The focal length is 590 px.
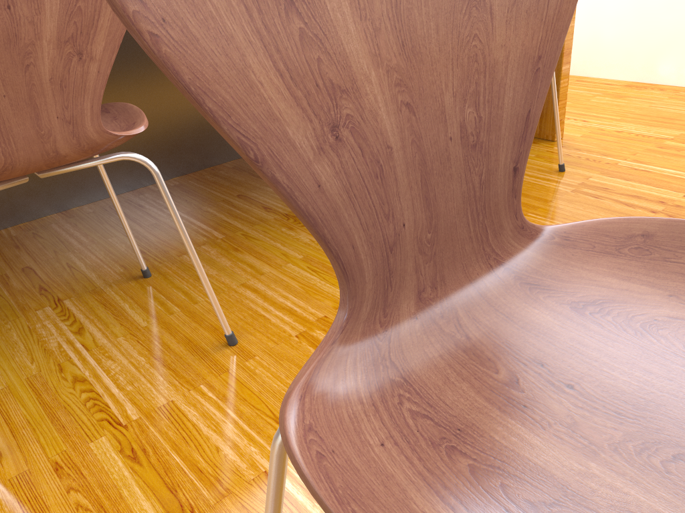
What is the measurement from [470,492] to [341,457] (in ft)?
0.21

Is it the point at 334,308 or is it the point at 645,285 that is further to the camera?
the point at 334,308

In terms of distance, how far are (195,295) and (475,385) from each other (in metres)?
0.94

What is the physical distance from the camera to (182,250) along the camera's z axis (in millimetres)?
1415

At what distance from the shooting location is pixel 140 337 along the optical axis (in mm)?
1094

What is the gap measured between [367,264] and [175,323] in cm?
84

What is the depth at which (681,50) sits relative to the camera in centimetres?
243

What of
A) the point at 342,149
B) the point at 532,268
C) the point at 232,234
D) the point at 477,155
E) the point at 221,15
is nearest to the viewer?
the point at 221,15

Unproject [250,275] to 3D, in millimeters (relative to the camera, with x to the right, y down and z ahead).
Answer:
(-198, 41, 1277)

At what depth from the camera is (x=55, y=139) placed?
2.60ft

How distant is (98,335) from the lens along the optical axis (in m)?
1.11

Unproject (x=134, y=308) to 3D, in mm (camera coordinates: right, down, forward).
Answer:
(-418, 104, 1190)

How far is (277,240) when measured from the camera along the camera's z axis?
1.42 metres

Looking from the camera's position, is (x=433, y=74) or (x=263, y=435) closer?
(x=433, y=74)

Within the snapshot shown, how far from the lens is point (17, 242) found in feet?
5.01

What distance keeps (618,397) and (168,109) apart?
1.70 metres

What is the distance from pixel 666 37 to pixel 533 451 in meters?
2.67

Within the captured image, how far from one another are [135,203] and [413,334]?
1489 mm

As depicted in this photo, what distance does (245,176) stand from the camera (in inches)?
73.0

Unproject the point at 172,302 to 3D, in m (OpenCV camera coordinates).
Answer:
(-0.34, 0.09, 1.20)

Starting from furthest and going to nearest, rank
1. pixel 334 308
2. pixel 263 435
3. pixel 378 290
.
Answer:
pixel 334 308 → pixel 263 435 → pixel 378 290

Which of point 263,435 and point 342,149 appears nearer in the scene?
point 342,149

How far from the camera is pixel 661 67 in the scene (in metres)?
2.51
